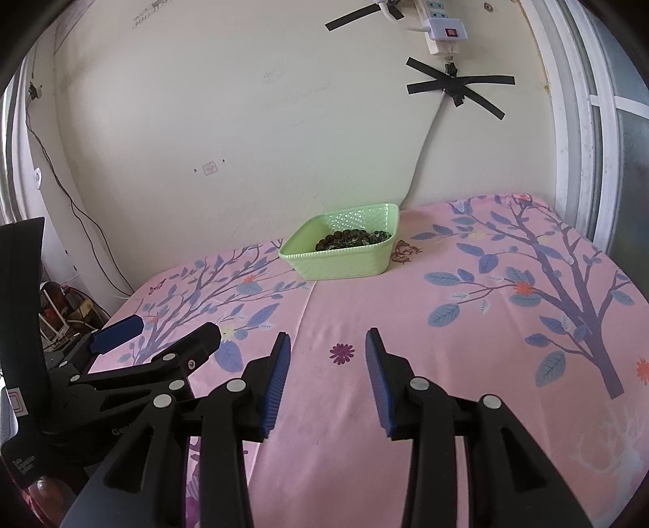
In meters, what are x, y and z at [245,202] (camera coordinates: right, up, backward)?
(-0.172, 0.158, -0.494)

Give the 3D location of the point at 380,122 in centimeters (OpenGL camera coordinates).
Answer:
(9.5, 27.1, -37.0)

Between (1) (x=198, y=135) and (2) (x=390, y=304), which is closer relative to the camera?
(2) (x=390, y=304)

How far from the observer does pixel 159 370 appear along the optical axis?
90 mm

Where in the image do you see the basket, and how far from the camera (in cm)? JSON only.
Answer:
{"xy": [345, 260], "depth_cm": 32.4}

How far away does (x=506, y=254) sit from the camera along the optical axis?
284 mm

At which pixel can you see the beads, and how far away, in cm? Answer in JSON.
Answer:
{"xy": [351, 238], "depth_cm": 42.3}

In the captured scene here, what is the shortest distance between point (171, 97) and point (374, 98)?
42.1 centimetres

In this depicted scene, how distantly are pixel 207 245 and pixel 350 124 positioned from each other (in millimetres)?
433

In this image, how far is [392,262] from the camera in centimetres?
35.1

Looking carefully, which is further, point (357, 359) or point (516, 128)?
point (516, 128)

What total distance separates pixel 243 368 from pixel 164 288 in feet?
1.434

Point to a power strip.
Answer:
(444, 32)

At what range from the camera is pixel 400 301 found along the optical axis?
280 mm

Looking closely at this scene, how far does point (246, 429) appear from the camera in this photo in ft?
0.209

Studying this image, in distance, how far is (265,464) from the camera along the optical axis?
6.38 inches

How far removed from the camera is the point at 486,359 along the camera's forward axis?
181 mm

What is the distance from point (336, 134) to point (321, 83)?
10.2 centimetres

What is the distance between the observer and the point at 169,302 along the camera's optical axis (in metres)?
0.467

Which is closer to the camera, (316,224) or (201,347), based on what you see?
(201,347)
